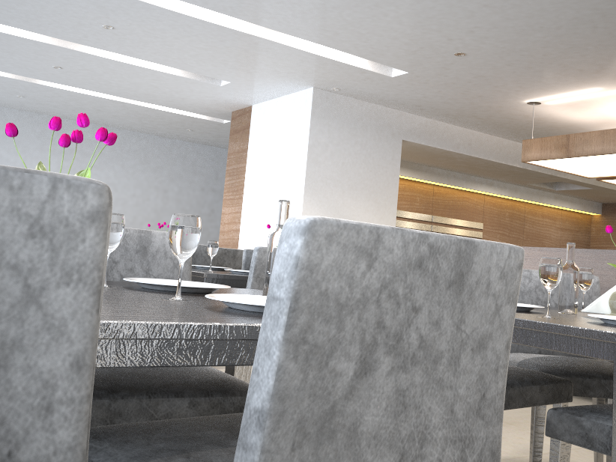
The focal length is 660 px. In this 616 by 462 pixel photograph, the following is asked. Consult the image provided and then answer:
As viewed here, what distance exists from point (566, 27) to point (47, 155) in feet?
24.8

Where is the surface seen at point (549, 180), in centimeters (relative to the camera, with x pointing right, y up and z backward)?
(345, 73, -937)

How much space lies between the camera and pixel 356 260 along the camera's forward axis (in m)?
0.67

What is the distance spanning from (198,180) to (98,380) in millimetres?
9838

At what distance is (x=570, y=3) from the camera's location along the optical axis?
413 centimetres

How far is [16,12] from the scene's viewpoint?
208 inches

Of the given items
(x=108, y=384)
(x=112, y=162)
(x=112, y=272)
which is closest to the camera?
(x=108, y=384)

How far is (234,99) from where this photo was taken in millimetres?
7606

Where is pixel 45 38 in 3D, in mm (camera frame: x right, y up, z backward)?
(-2409, 1767, -6048)

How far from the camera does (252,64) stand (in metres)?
6.11

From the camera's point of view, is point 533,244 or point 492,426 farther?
point 533,244

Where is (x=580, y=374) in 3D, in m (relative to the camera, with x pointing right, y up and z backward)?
(0.83, -0.44, -2.04)

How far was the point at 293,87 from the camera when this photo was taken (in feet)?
22.4

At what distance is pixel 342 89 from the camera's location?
6715 mm

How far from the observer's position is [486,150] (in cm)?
818

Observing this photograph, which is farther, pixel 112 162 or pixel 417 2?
pixel 112 162

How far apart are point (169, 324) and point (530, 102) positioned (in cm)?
644

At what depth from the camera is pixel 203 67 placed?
6360 millimetres

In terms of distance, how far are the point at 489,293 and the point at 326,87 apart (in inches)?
239

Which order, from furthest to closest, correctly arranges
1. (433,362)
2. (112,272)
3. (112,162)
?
(112,162) > (112,272) > (433,362)

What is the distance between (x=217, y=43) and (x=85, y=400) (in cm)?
543

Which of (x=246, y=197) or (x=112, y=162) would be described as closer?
(x=246, y=197)

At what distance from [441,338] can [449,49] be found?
189 inches
